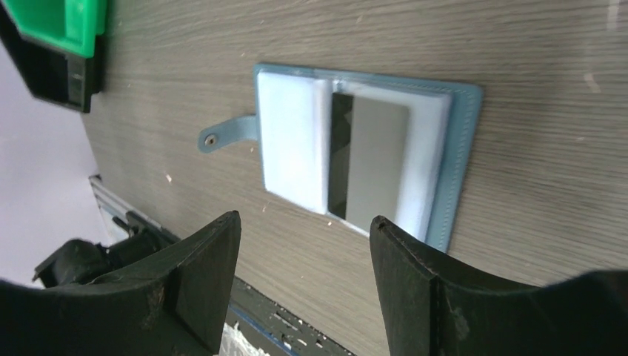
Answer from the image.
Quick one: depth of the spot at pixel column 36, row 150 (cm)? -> 61.7
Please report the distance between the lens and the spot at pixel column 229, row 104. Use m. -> 0.280
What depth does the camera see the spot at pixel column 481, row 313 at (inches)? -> 2.1
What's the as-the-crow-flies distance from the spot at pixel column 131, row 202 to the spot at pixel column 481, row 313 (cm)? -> 62.4
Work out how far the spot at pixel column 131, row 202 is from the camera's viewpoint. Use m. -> 0.571
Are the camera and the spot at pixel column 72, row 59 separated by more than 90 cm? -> No
